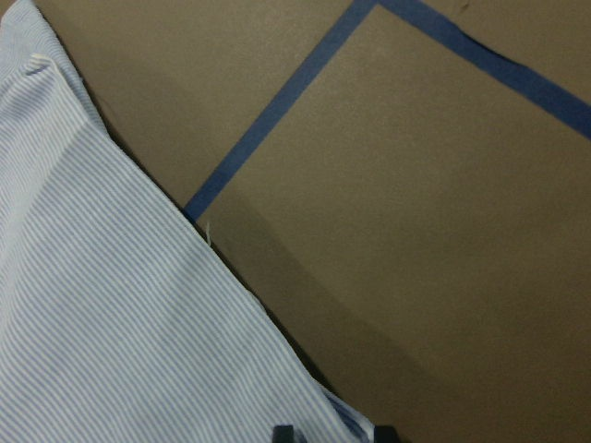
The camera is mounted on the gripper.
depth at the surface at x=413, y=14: 7.1 inches
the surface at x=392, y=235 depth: 6.7 inches
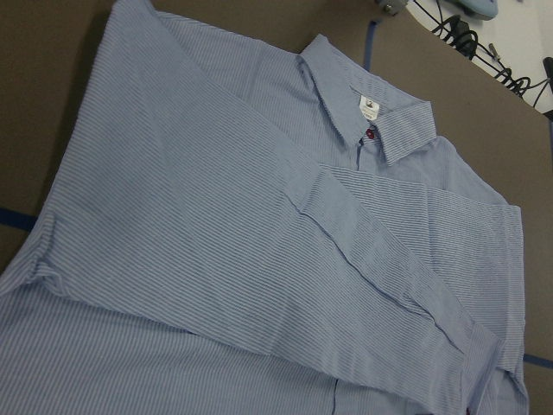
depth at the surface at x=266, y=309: 12.3 inches
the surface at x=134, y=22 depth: 12.5 inches
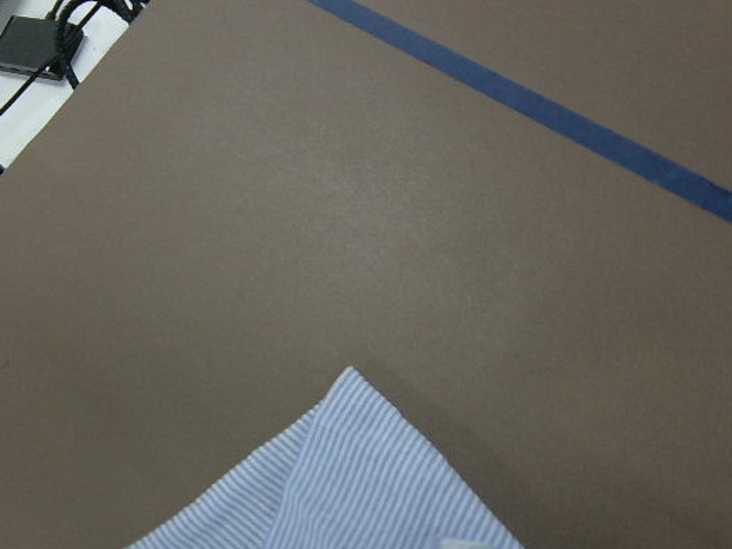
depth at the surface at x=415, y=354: 8.9 inches
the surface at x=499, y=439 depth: 8.2 inches
